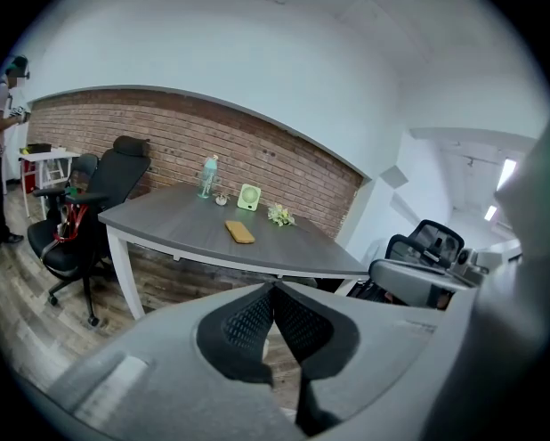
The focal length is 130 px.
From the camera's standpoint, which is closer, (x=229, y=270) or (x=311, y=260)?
(x=311, y=260)

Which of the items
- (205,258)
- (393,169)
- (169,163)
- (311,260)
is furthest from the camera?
(393,169)

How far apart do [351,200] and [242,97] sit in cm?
145.9

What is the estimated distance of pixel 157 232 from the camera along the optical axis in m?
0.331

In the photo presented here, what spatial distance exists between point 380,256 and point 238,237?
2232mm

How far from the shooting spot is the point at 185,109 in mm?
750

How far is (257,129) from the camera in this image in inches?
37.49

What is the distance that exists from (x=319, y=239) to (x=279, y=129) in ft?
3.043

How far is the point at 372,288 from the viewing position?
2.511ft

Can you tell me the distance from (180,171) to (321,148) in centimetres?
120.9

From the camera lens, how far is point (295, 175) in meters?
1.165

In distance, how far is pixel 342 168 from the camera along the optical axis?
1.248 meters

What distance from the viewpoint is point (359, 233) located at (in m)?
1.358

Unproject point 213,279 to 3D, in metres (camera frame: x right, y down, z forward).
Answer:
(-0.564, 0.539, 1.114)

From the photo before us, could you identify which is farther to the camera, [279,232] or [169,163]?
[169,163]

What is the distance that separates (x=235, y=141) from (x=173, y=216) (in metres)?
0.801

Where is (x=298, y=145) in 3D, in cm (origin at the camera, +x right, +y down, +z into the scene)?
(20.7, -65.7, 107.5)

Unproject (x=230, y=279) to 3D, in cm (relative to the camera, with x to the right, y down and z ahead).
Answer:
(-42.4, 56.8, 120.7)

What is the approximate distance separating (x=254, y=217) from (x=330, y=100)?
1.166 meters

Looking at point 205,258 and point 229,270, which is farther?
point 229,270

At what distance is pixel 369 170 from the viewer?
3.858 feet

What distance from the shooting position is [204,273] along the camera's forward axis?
1.137m

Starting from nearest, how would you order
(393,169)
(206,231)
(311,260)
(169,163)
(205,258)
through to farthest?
(205,258), (206,231), (311,260), (169,163), (393,169)
